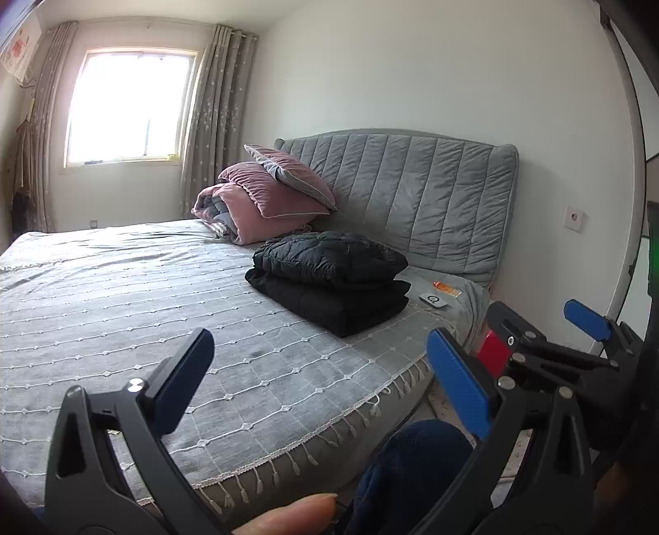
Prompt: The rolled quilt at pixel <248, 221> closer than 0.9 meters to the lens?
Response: No.

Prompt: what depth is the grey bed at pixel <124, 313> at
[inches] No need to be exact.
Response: 20 inches.

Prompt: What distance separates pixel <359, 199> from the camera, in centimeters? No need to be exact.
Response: 126 centimeters.

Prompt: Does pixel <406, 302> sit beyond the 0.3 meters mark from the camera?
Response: Yes.

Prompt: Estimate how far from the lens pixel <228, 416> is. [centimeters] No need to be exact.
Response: 33 centimeters.

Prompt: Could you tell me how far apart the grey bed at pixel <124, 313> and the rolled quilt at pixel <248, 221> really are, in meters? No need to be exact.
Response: 0.77 meters.

